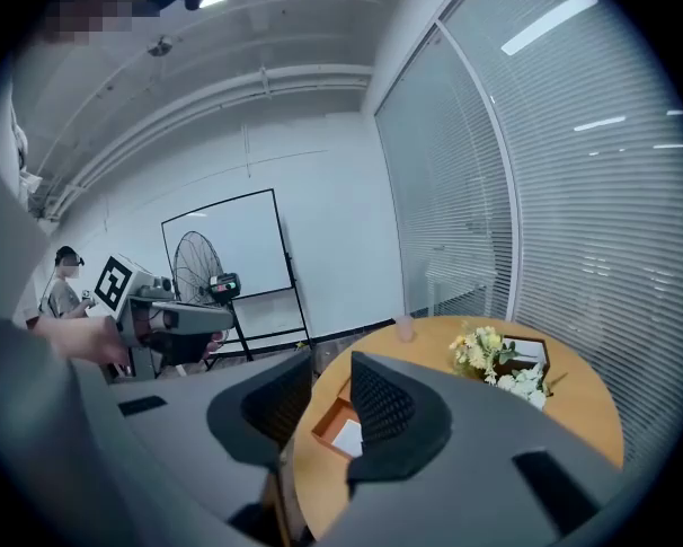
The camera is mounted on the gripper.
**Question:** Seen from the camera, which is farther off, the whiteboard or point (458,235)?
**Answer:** the whiteboard

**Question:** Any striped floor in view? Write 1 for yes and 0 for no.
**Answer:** 0

